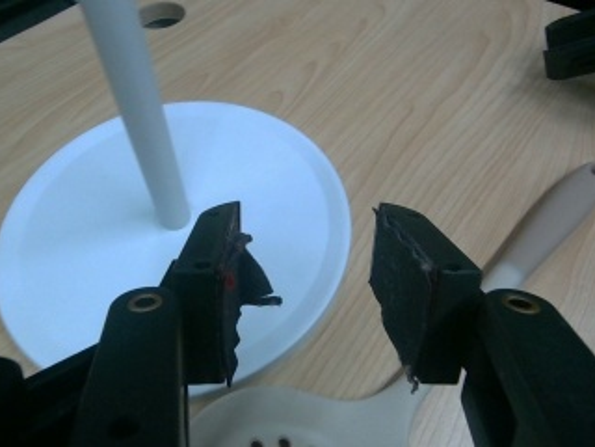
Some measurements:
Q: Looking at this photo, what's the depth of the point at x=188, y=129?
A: About 28.2 centimeters.
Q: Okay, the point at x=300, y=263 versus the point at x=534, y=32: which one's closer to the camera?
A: The point at x=300, y=263.
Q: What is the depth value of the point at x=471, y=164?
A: About 28.6 centimeters.
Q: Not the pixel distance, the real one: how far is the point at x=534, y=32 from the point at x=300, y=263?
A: About 33.1 centimeters.
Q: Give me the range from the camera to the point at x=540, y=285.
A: About 23.5 centimeters.
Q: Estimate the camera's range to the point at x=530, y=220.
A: About 25.0 centimeters.
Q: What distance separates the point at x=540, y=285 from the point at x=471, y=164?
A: About 9.2 centimeters.
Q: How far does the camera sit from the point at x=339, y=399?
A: About 19.6 centimeters.
